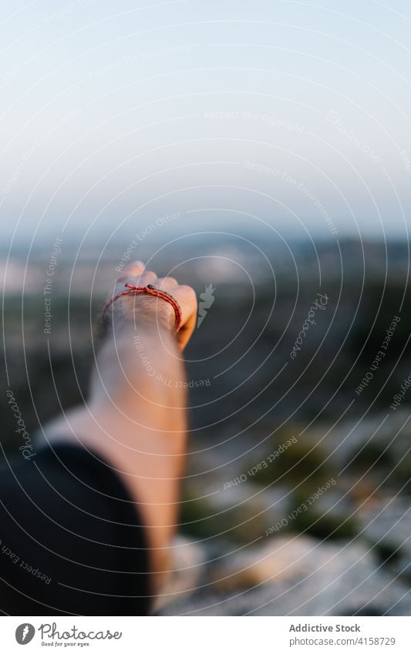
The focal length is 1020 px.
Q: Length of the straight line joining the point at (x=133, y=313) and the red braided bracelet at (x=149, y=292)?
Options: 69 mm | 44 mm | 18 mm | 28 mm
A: 28 mm
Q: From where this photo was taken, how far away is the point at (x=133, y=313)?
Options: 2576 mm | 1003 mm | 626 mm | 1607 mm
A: 1003 mm
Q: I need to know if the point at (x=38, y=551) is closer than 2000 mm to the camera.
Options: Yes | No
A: Yes
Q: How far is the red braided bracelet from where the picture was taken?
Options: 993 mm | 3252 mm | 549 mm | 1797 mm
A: 993 mm
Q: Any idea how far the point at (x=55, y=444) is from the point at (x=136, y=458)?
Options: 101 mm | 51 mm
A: 101 mm
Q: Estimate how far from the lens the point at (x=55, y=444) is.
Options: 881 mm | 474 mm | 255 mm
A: 881 mm
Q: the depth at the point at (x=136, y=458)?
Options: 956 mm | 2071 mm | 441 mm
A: 956 mm
